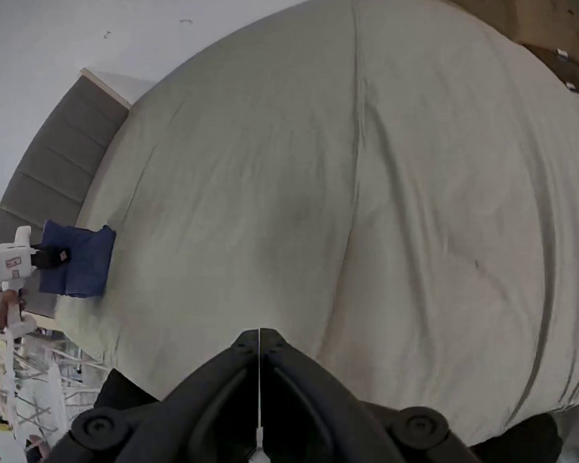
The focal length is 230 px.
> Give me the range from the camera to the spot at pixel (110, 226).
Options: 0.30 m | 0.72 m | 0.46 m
0.46 m
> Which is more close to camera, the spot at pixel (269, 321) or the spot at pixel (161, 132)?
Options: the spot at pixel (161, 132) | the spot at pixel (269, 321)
the spot at pixel (269, 321)
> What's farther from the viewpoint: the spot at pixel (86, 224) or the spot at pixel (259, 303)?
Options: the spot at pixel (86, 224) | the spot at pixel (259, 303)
the spot at pixel (86, 224)
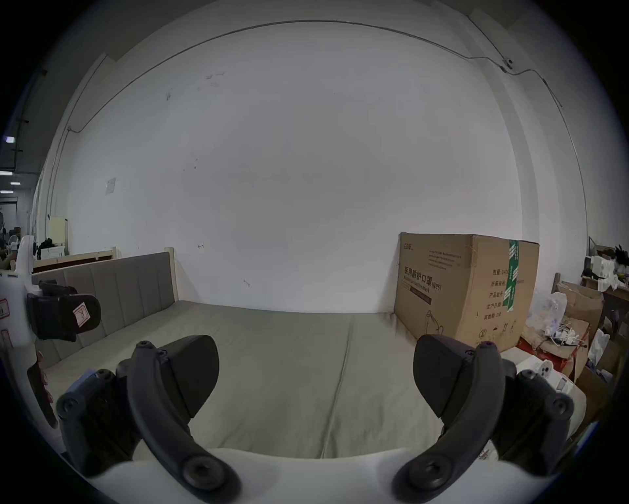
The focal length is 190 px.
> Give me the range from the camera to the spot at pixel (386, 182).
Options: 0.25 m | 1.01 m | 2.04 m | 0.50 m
1.01 m
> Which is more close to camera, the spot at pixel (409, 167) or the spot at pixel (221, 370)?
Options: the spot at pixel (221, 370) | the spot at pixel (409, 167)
the spot at pixel (221, 370)
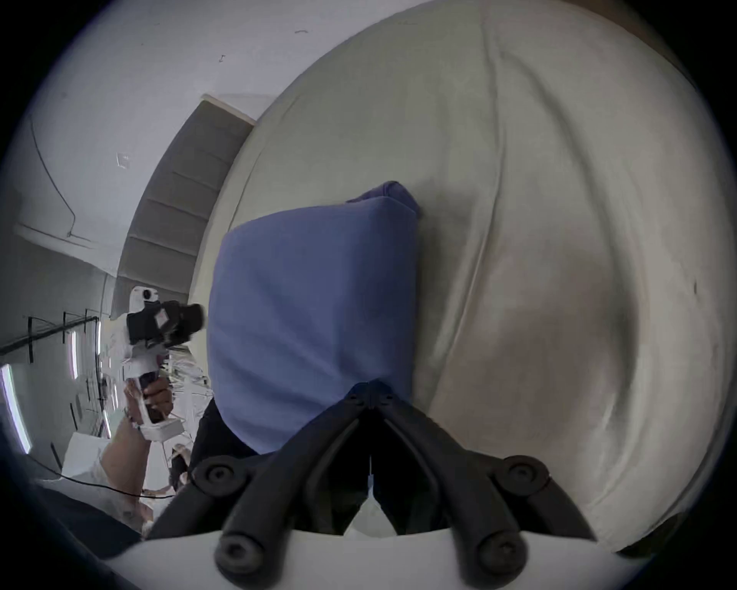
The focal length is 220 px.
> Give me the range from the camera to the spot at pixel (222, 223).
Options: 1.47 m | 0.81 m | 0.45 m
0.45 m
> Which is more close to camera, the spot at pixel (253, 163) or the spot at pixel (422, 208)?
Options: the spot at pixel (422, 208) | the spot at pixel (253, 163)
the spot at pixel (422, 208)
